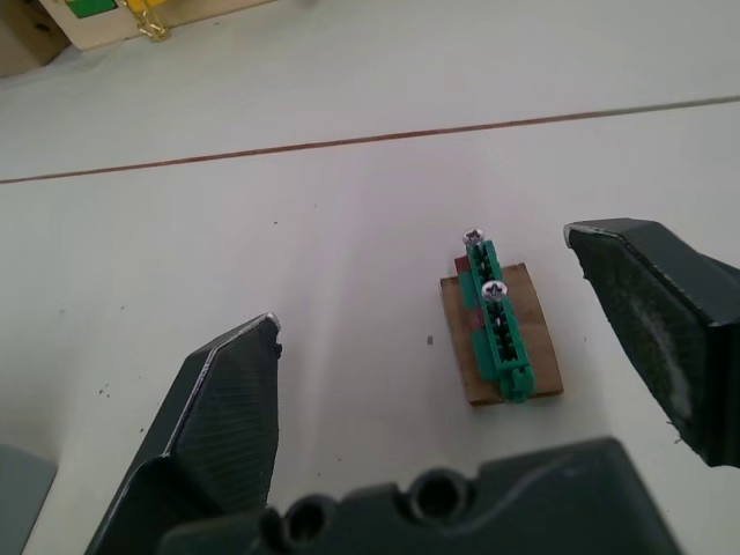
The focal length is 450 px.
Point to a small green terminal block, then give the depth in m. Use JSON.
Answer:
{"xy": [497, 340], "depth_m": 0.116}

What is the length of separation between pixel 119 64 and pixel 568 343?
344 mm

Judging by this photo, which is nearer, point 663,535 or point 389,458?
point 663,535

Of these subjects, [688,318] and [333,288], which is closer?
[688,318]

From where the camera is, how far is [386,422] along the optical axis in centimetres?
11.2

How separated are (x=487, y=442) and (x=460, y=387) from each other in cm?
1.5

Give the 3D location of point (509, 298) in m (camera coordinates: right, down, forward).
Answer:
(0.040, 0.007, 0.129)

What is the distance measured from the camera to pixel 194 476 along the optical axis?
2.57 inches

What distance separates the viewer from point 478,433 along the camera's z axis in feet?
0.360

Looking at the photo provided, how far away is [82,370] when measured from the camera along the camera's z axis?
0.155 metres

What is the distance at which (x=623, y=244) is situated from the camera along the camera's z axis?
0.076 meters

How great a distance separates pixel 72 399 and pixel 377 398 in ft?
0.350

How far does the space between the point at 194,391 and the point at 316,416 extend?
4.9cm

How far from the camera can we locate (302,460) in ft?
0.358

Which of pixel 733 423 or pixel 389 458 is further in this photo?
pixel 389 458

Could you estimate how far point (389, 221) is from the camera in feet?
0.496

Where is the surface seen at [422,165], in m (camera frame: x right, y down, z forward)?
(0.019, -0.040, 0.167)

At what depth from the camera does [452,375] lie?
11.9 centimetres
